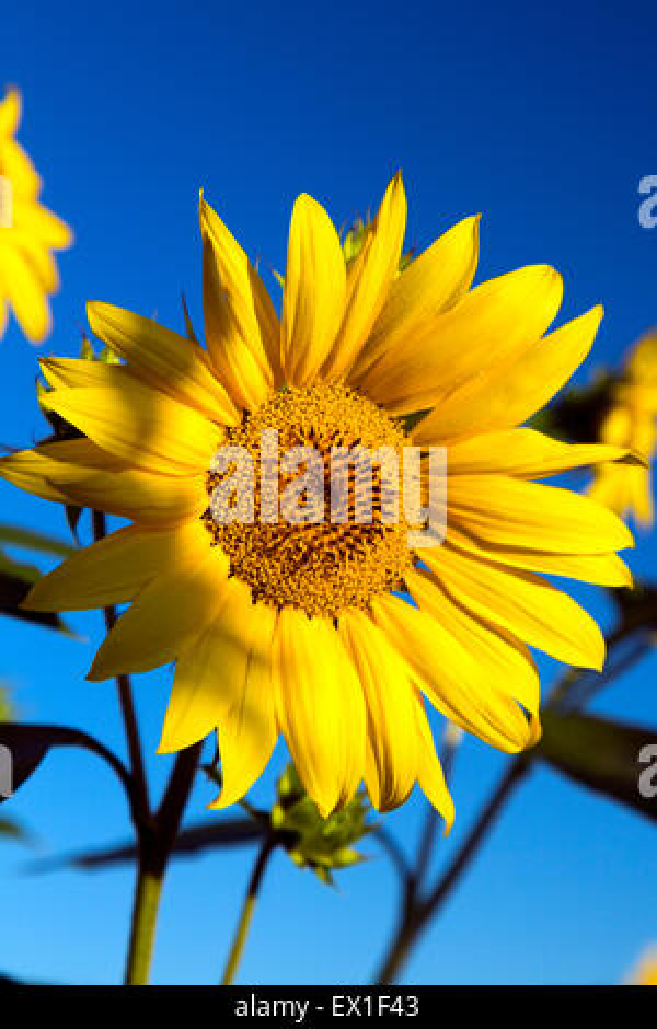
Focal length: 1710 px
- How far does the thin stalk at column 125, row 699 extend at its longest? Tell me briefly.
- It's about 0.070 meters long.
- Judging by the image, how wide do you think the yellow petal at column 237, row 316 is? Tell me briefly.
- About 0.014 meters.
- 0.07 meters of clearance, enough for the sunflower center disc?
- yep
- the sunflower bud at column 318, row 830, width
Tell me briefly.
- Best guess: 0.025 meters.
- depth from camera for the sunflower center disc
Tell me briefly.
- 0.372 meters.
